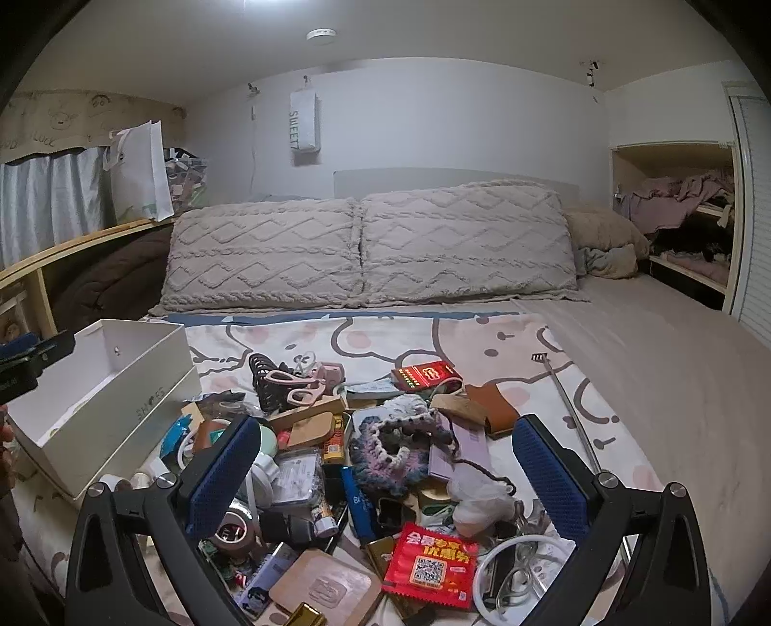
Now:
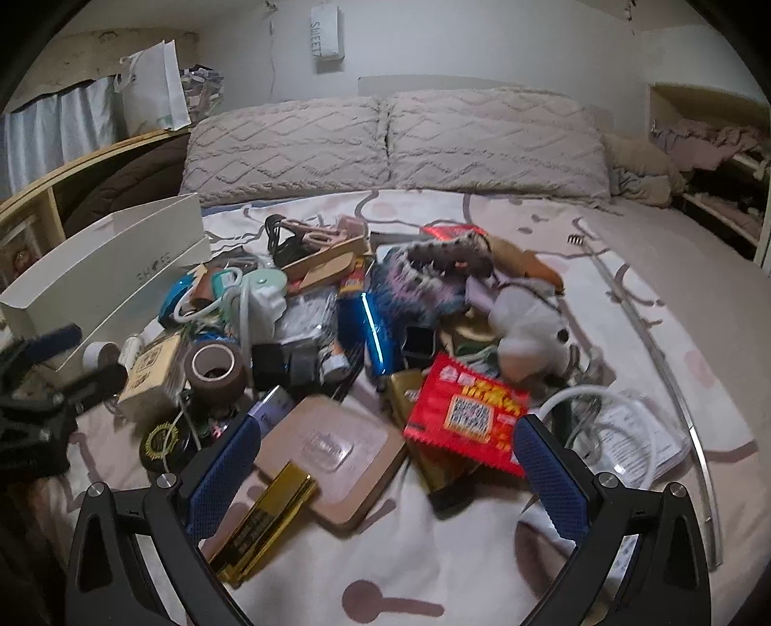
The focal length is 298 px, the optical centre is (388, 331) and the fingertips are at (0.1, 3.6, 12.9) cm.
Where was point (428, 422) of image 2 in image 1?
[398, 579]
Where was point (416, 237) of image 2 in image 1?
[387, 383]
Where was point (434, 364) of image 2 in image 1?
[402, 532]
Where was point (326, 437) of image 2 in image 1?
[326, 584]
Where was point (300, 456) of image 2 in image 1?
[308, 597]
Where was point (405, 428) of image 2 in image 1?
[382, 583]
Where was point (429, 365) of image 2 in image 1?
[399, 532]
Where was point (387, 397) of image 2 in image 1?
[368, 554]
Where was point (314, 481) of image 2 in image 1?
[322, 615]
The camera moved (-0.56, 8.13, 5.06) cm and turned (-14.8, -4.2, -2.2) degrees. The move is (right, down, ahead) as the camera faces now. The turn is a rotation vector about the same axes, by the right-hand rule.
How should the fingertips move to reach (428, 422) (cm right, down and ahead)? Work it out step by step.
Match in image 1: (398, 579)
Lens distortion: too large to triangulate
Estimated depth ≈ 13.5 cm
Right of the camera ≈ 1.9 cm
Down from the camera ≈ 4.3 cm
From the fingertips = (right, down, depth) - fingertips = (1.9, 4.3, 13.5) - (0.1, 3.6, 12.9) = (1.8, 0.7, 0.6) cm
Would closing now pinch that exact spot? yes
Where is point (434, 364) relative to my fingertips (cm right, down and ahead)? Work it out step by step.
Match in image 1: (402, 532)
Lens distortion: too large to triangulate
Estimated depth ≈ 17.1 cm
Right of the camera = (x - centre x) × depth / focal length = (434 - 388) × 17.1 / 298 = 2.6 cm
Down from the camera = (y - centre y) × depth / focal length = (364 - 331) × 17.1 / 298 = 1.9 cm
From the fingertips = (right, down, depth) - fingertips = (2.6, 1.9, 17.1) - (0.1, 3.6, 12.9) = (2.5, -1.7, 4.2) cm
Would closing now pinch that exact spot? no
